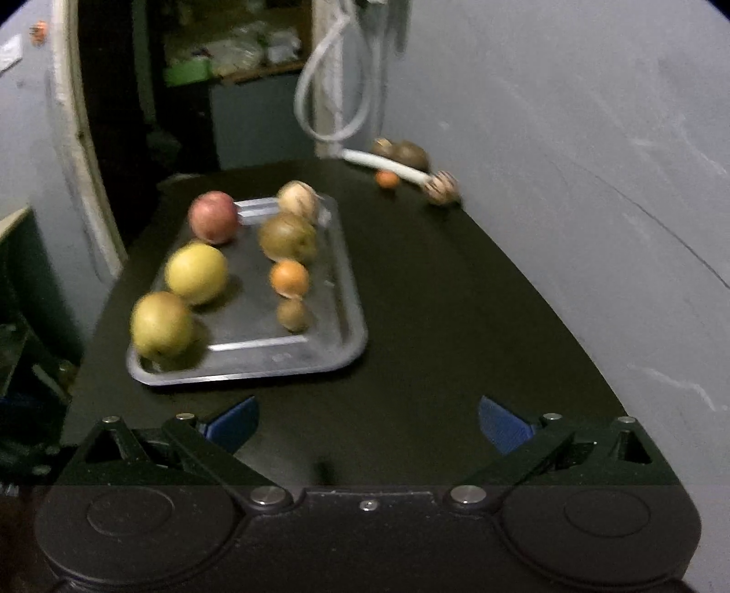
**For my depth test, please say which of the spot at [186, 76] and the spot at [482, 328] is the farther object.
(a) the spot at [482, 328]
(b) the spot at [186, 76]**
(b)

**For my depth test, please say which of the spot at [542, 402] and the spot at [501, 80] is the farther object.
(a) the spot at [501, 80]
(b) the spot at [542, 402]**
(a)

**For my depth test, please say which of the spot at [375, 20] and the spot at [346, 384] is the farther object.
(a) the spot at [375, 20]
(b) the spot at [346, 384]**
(a)

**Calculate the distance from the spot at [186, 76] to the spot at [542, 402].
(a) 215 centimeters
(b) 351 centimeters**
(a)

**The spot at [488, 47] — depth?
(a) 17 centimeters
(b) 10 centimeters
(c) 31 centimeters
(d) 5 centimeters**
(c)

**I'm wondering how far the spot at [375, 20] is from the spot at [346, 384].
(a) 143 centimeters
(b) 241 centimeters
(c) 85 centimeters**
(c)

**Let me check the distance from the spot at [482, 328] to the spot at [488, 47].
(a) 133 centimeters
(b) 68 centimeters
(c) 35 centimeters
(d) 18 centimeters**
(c)

